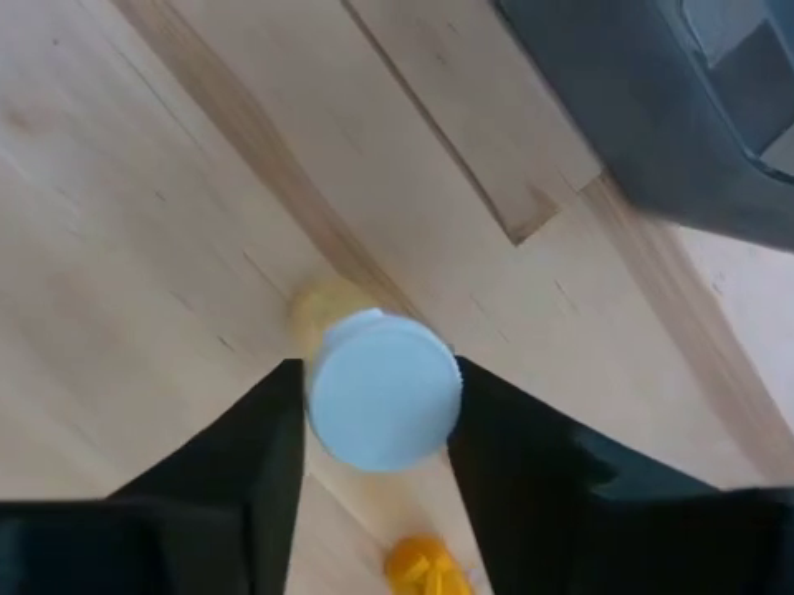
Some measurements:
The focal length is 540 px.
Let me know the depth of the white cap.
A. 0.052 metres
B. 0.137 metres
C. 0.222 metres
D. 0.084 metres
D
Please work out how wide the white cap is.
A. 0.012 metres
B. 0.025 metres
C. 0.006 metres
B
